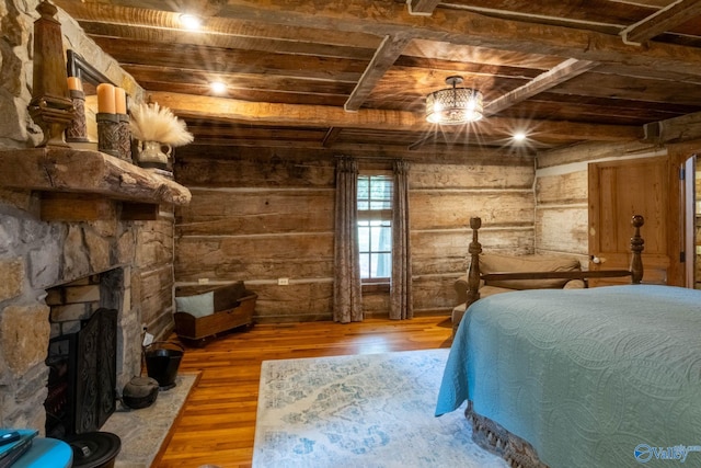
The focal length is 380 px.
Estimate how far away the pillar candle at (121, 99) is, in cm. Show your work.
Opposite edges: (119, 87), (121, 114)
Real span ≈ 12.5 cm
Apparent span = √((121 − 119)² + (114 − 87)²) = 27 px
Distance = focal length × real span ÷ apparent span = 380 × 12.5 ÷ 27 = 175.9 cm
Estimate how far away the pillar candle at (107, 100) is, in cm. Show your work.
Opposite edges: (105, 83), (107, 113)
Real span ≈ 13.5 cm
Apparent span = √((107 − 105)² + (113 − 83)²) = 30 px
Distance = focal length × real span ÷ apparent span = 380 × 13.5 ÷ 30 = 171.0 cm
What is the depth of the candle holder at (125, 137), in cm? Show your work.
Opposite edges: (123, 113), (125, 160)
Real span ≈ 21.4 cm
Apparent span = √((125 − 123)² + (160 − 113)²) = 47 px
Distance = focal length × real span ÷ apparent span = 380 × 21.4 ÷ 47 = 173.0 cm
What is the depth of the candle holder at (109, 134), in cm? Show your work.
Opposite edges: (107, 112), (109, 154)
Real span ≈ 18.3 cm
Apparent span = √((109 − 107)² + (154 − 112)²) = 42 px
Distance = focal length × real span ÷ apparent span = 380 × 18.3 ÷ 42 = 165.6 cm
